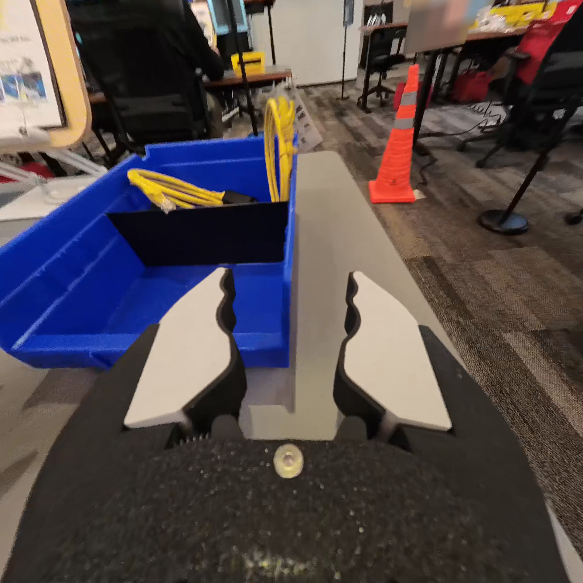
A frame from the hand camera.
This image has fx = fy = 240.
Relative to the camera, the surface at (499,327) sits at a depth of 0.98m.
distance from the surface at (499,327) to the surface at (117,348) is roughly 1.26m
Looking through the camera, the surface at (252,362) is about 0.17m away.
